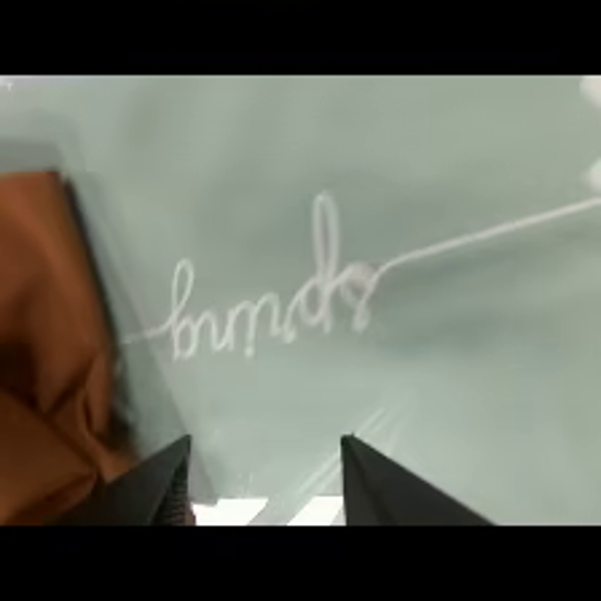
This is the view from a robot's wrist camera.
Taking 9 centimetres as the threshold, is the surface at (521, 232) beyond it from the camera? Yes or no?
yes

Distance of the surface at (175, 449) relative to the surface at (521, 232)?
They're about 11.3 centimetres apart.

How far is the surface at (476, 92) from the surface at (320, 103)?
~4.5 centimetres

